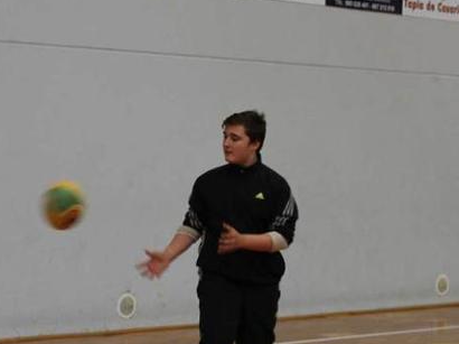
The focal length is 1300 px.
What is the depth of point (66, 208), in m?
8.086
